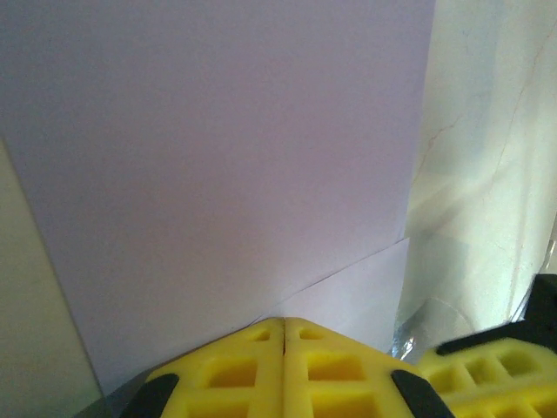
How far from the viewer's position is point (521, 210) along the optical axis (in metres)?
0.29

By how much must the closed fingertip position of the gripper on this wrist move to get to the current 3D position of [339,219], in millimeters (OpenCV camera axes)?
(17, -32, 9)

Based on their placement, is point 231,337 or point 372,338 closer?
point 231,337

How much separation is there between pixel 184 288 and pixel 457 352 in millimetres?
107

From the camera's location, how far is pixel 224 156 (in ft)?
0.23

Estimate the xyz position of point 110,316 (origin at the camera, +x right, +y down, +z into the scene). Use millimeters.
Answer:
(-30, 19, 60)

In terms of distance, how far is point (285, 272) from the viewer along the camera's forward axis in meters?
0.09

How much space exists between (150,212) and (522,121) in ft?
0.82

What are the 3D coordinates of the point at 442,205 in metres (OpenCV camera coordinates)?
(0.076, -0.001, 0.159)

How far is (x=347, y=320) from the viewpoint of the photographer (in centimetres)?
12.2

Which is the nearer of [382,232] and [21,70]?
[21,70]

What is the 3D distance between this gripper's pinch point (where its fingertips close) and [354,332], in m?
0.04

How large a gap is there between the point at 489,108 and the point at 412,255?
0.09 meters

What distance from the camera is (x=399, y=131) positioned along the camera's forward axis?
0.11 metres

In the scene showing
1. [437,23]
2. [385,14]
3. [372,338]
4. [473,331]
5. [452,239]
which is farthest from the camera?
[473,331]

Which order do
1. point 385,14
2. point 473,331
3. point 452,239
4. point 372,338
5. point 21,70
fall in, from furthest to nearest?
1. point 473,331
2. point 452,239
3. point 372,338
4. point 385,14
5. point 21,70

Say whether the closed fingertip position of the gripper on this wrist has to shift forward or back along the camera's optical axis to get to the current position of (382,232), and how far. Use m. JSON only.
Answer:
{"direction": "forward", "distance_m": 0.030}

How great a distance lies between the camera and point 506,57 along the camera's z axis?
0.17m

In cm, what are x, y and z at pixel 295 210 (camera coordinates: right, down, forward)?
(0.4, 0.0, 8.8)

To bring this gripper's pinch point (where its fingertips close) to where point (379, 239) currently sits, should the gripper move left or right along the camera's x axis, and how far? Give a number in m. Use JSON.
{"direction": "right", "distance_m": 0.035}

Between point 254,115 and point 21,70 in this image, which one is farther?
point 254,115

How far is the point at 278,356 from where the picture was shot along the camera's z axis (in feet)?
0.23

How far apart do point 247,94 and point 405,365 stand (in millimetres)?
62

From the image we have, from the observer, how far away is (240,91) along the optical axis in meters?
0.07

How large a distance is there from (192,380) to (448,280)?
6.84 inches

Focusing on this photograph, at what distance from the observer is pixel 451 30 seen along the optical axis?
12.3 cm

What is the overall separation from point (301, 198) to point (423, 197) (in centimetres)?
7.6
